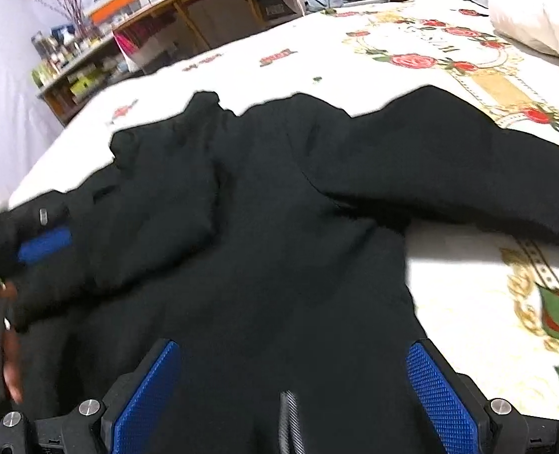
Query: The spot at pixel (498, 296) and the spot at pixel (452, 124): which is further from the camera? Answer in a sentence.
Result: The more distant is the spot at pixel (452, 124).
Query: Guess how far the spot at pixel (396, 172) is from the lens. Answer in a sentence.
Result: Its depth is about 21.3 cm.
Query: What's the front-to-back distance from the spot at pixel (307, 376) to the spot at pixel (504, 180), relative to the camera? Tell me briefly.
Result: Around 2.8 cm deeper.
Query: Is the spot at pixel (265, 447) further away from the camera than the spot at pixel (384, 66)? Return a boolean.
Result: False
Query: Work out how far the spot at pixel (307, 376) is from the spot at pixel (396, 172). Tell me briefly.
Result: Around 15.4 cm.
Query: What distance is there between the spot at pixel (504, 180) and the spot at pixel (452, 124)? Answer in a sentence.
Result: It's about 6.7 cm.
